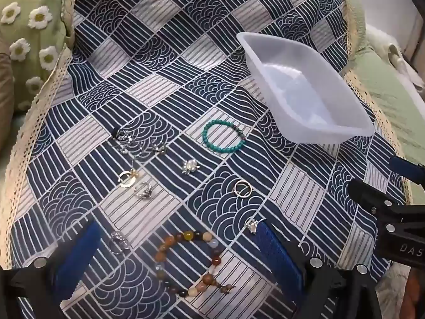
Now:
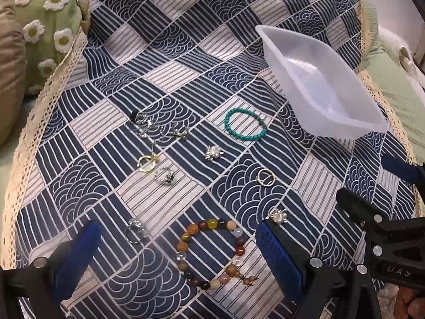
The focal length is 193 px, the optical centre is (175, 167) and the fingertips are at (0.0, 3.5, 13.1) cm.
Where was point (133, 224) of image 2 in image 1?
[114, 237]
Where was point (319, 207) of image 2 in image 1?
[299, 216]
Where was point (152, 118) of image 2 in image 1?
[133, 134]
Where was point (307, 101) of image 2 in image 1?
[284, 110]
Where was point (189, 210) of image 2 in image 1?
[166, 222]
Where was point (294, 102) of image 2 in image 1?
[274, 110]
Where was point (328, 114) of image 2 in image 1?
[309, 123]
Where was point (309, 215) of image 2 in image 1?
[288, 224]
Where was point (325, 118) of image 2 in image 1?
[305, 127]
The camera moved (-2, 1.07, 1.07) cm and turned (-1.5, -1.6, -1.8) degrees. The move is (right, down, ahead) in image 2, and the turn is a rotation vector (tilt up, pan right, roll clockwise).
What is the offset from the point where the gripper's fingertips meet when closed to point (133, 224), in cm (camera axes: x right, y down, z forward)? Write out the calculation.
Same point in image 1: (114, 237)
Lens distortion: too large to triangulate
Depth: about 19.1 cm
Right of the camera: about -4.4 cm
Down from the camera: about 5.9 cm
From the fingertips = (right, down, depth) - fingertips = (-4.4, 5.9, 19.1) - (0.0, 3.5, 13.1) = (-4.4, 2.4, 6.0) cm
Between the fingers? no
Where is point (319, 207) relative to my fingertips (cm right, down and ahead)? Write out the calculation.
Same point in image 1: (299, 216)
Lens distortion: too large to triangulate
Depth: about 18.6 cm
Right of the camera: about 17.8 cm
Down from the camera: about 5.0 cm
From the fingertips = (right, down, depth) - fingertips = (17.8, 5.0, 18.6) - (0.0, 3.5, 13.1) = (17.8, 1.5, 5.5) cm
Between the fingers? no
